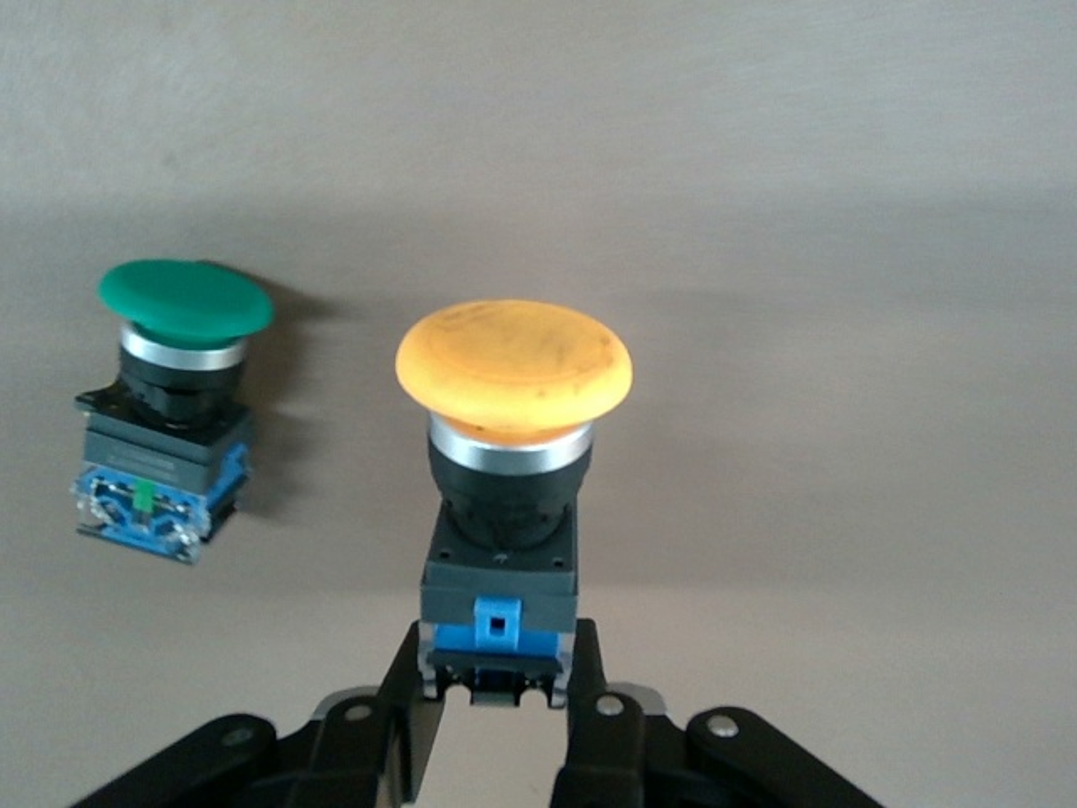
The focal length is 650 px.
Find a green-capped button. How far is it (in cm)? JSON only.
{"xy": [189, 303], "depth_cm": 15.7}
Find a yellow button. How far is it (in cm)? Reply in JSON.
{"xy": [517, 371], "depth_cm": 11.0}
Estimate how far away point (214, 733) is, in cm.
10.8
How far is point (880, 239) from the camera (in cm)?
17.7
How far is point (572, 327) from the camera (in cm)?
12.4
